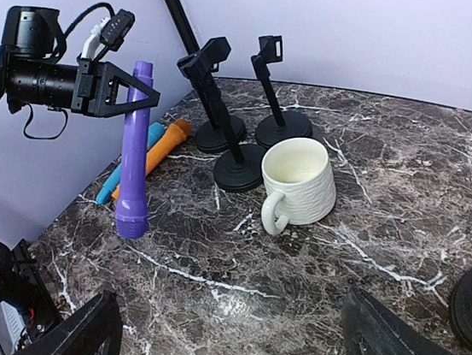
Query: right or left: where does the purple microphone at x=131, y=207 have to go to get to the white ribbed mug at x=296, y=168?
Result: right
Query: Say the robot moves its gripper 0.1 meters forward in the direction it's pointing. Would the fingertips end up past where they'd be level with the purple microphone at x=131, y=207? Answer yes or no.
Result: no
